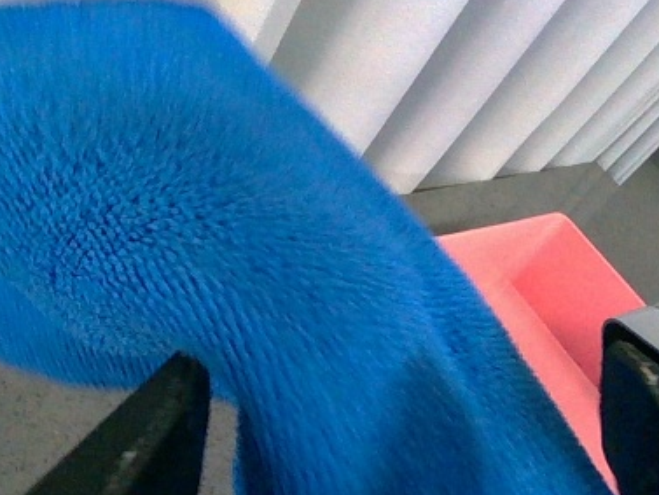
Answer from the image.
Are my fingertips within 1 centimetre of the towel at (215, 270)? nope
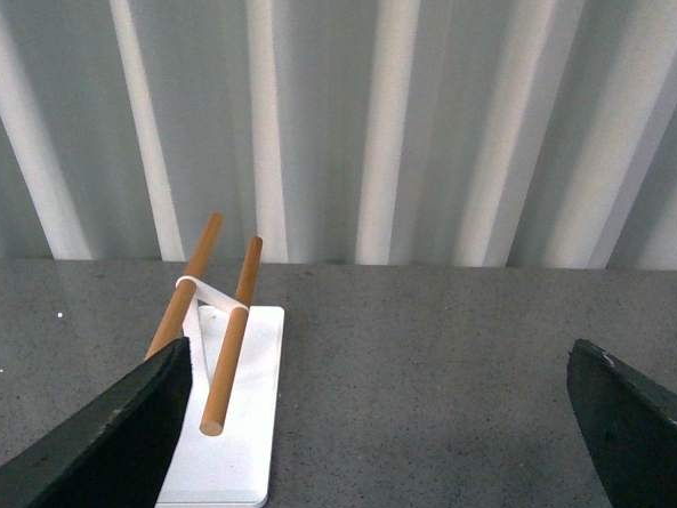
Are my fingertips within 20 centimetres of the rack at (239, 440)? nope
